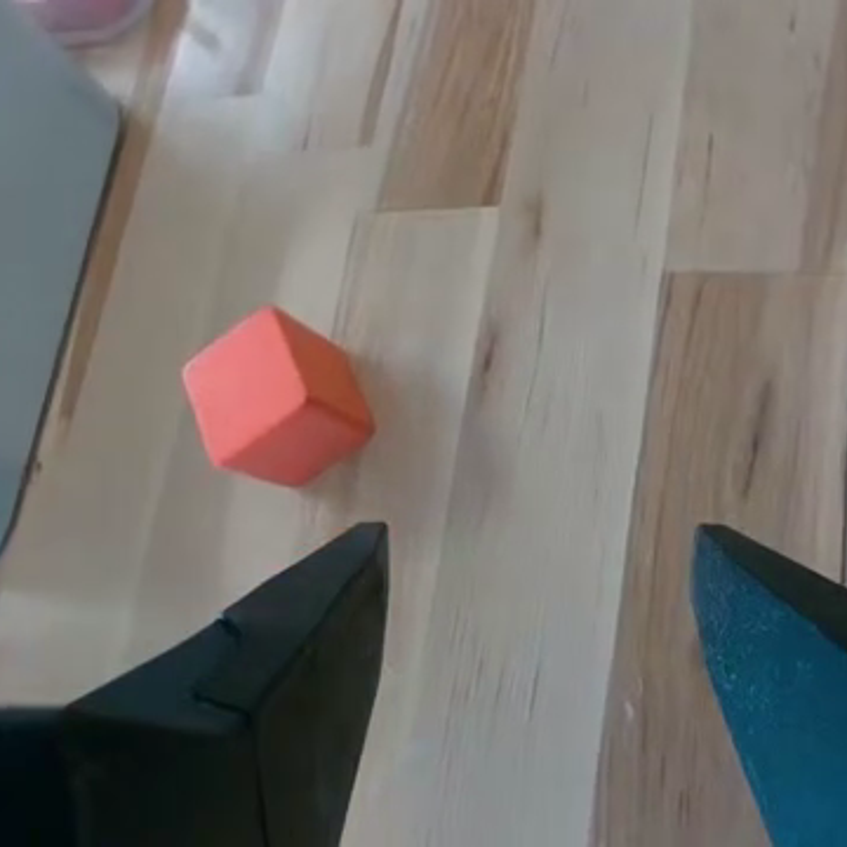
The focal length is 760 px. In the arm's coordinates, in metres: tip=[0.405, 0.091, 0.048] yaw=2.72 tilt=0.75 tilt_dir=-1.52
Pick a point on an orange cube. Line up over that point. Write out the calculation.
Orange cube: at (271, 384)
Spot straight below the gripper: (644, 598)
Gap right in the picture ~ -0.075 m
Gap up in the picture ~ 0.048 m
Picture right, in the arm's axes = (cos(yaw), sin(yaw)) = (cos(2.72), sin(2.72)) = (-0.912, 0.409)
Picture up, in the arm's axes = (-sin(yaw), cos(yaw)) = (-0.409, -0.912)
Move = gap right * picture right + gap up * picture up = -0.075 * (-0.912, 0.409) + 0.048 * (-0.409, -0.912) = (0.049, -0.074) m
Goal = tip + move = (0.405, 0.091) + (0.049, -0.074) = (0.454, 0.017) m
Length of the move = sqrt(0.049**2 + (-0.074)**2) = 0.089 m
Lined up before the move (within 0.02 m)? 0.089 >= 0.02, so no
